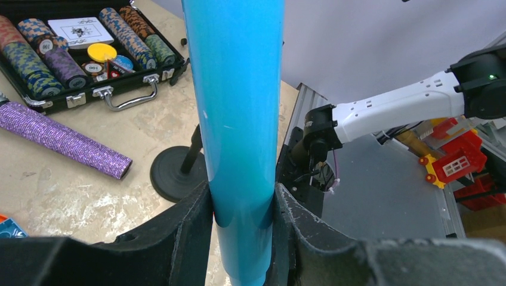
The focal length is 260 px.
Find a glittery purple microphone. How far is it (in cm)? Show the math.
Location: (21, 120)
Opposite edges: (54, 150), (66, 126)
Size in pixels = √((66 - 54)² + (150 - 126)²) = 27 px
True size ≈ 3.7 cm
Distance = focal length · true size / size in pixels = 260 · 3.7 / 27 = 35.6 cm
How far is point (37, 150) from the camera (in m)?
0.38
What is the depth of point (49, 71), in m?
0.41
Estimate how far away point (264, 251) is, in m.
0.14
